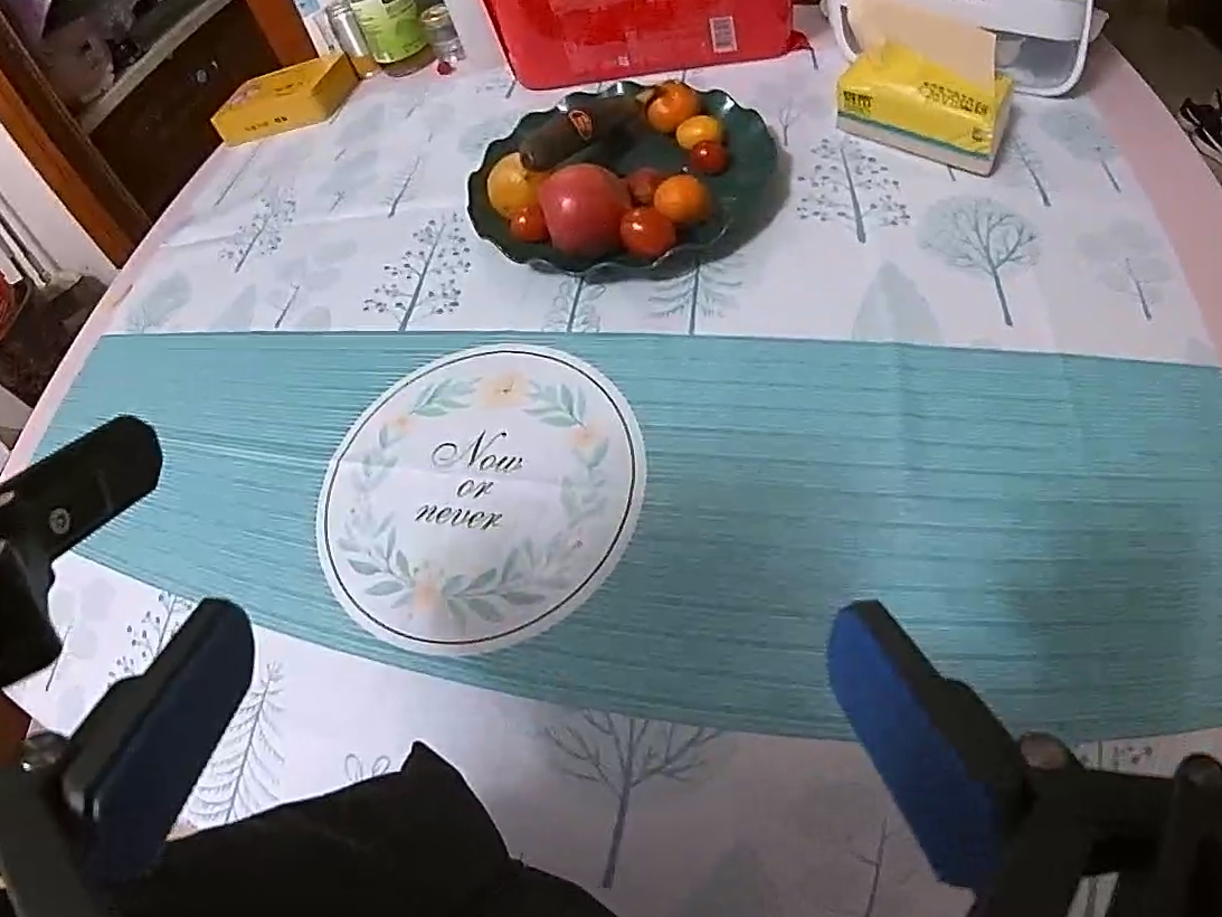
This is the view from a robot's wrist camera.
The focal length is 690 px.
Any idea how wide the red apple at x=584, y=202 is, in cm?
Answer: Roughly 5.4 cm
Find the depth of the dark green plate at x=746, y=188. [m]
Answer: Roughly 0.454 m
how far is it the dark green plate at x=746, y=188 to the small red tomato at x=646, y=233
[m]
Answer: Roughly 0.099 m
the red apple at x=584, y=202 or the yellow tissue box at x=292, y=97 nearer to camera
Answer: The red apple
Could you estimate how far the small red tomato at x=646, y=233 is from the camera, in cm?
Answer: Roughly 41.8 cm
